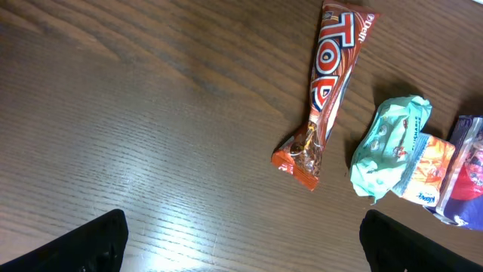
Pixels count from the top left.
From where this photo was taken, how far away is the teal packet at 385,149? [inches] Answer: 9.5 in
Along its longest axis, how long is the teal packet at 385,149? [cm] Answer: 11.2 cm
